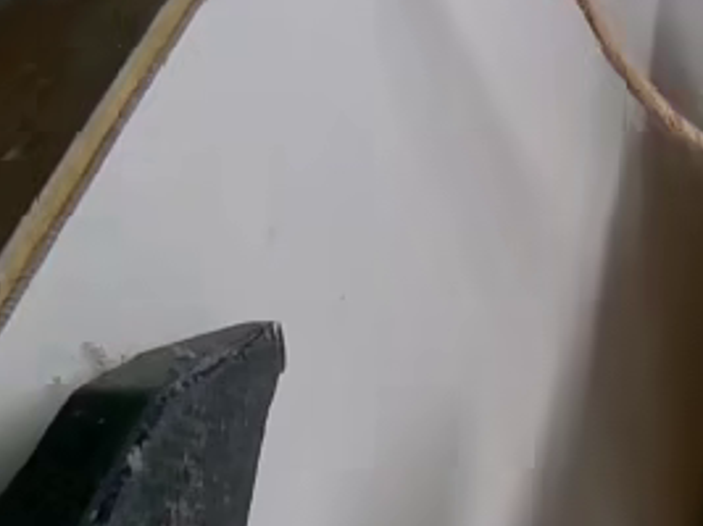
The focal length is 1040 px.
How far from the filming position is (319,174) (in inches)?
5.10

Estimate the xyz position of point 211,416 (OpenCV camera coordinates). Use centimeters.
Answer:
(-1.0, 1.2, 8.3)

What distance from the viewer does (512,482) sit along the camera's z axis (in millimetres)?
153

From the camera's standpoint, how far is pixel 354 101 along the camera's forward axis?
0.454 feet

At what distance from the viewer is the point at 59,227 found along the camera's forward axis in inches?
3.81

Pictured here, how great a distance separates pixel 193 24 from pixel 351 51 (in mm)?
31

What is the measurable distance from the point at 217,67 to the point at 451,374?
0.056 metres

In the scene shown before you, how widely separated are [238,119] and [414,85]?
4.2cm

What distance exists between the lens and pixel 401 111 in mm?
149

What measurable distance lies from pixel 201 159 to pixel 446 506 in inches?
2.31

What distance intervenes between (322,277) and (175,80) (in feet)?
0.098

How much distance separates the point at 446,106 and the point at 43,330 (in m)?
0.082

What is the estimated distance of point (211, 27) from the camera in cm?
11.6

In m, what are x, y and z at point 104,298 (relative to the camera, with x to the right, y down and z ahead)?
(-0.022, 0.003, 0.099)

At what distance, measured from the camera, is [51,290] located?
0.095m

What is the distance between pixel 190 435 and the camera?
0.262 ft

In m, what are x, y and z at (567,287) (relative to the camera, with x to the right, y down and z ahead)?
(0.038, 0.004, 0.179)

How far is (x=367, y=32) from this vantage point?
0.144 metres
